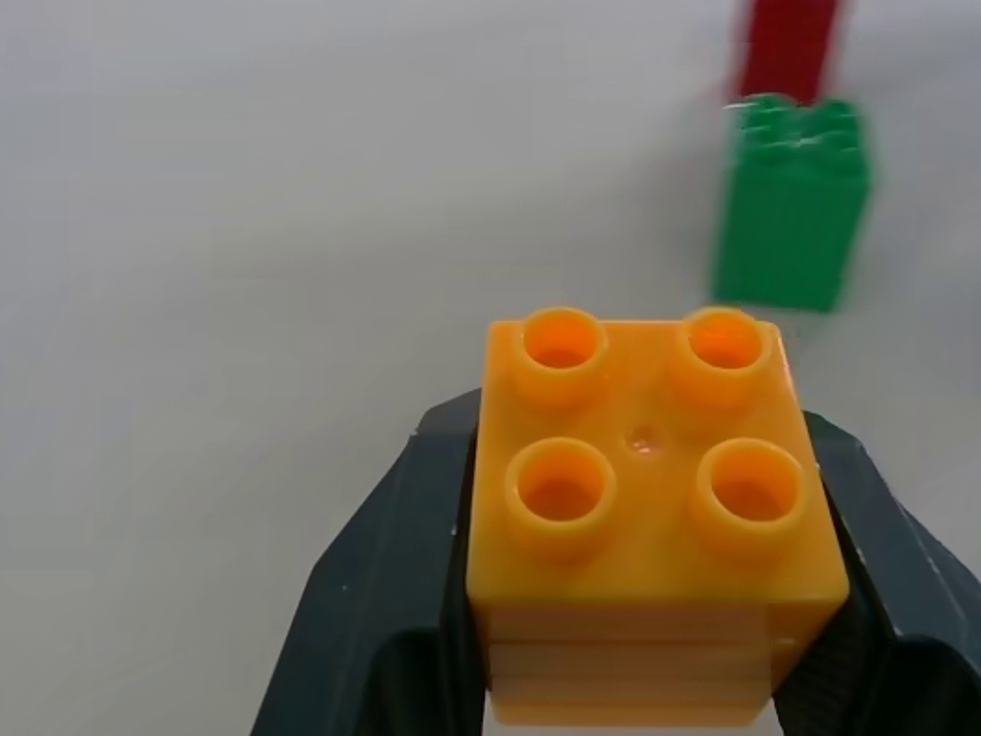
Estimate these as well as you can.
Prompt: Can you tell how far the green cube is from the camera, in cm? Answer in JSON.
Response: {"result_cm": 16.2}

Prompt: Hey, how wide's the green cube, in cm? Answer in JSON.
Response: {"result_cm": 3.0}

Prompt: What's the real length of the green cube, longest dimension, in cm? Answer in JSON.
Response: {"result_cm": 4.7}

